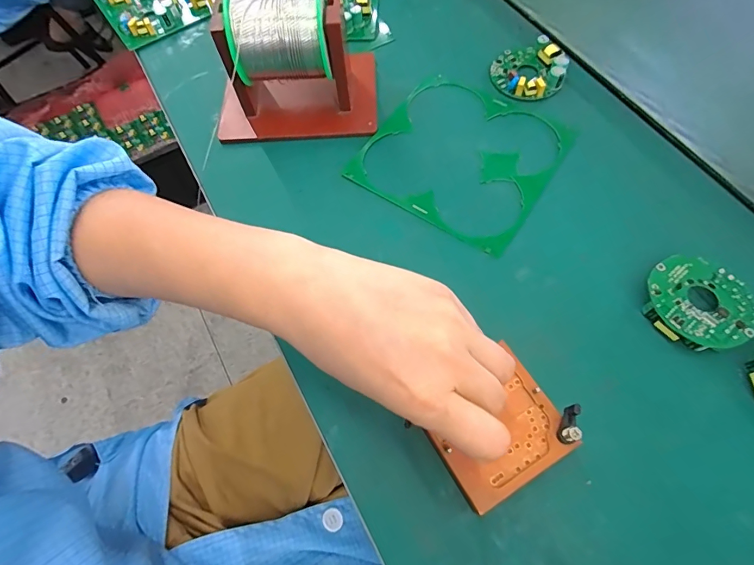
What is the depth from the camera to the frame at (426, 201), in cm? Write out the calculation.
Edge pixels: (389, 117), (539, 199)
Actual size across the line of sight ≈ 14.3 cm
Apparent size = √((539 - 389)² + (199 - 117)²) = 171 px
Focal length ≈ 410 px
Depth = focal length · actual size / apparent size = 410 · 14.3 / 171 = 34.3 cm
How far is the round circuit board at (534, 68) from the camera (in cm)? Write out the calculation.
Edge pixels: (489, 68), (568, 68)
Actual size across the line of sight ≈ 7.2 cm
Apparent size = 568 - 489 = 79 px
Depth = focal length · actual size / apparent size = 410 · 7.2 / 79 = 37.4 cm
